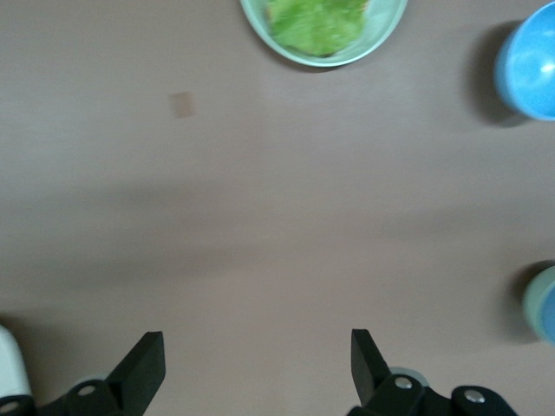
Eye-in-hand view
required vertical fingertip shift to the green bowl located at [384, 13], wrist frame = 11.1 inches up.
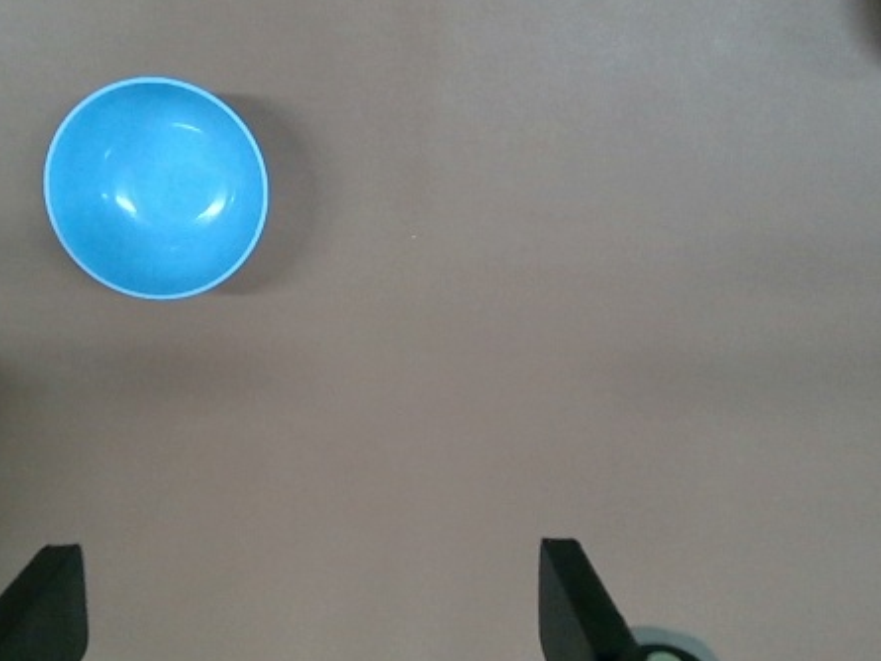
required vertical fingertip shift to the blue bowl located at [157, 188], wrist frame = 3.2 inches up.
